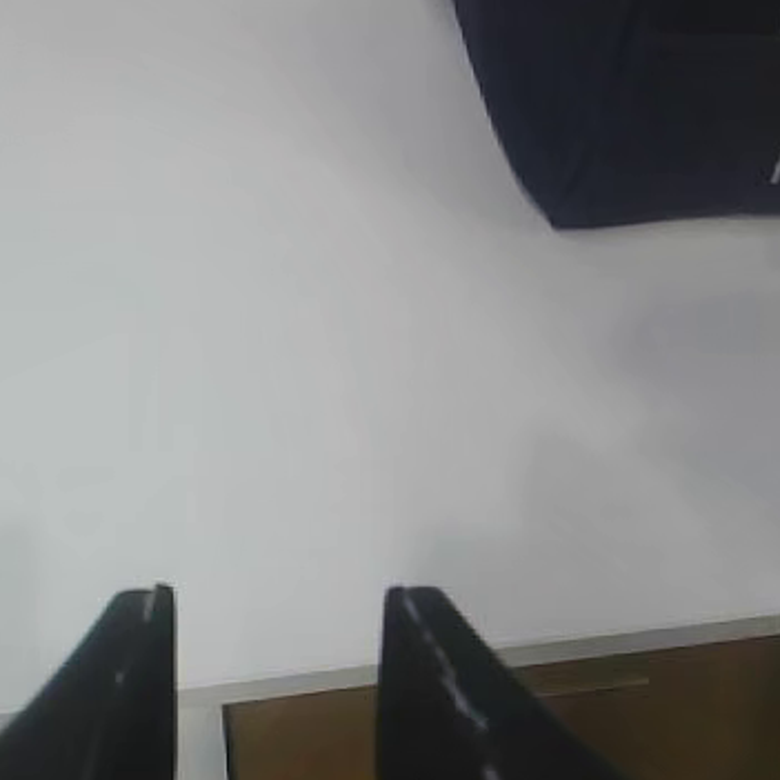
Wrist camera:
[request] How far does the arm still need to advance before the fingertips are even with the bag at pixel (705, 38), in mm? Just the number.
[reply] 269
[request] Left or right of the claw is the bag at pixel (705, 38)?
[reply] right
